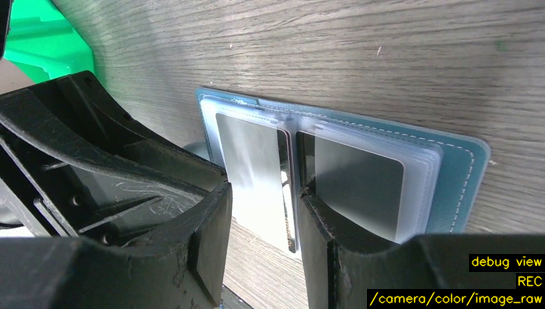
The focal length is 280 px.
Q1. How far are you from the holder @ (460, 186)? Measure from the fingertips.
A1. It's 3.5 inches.

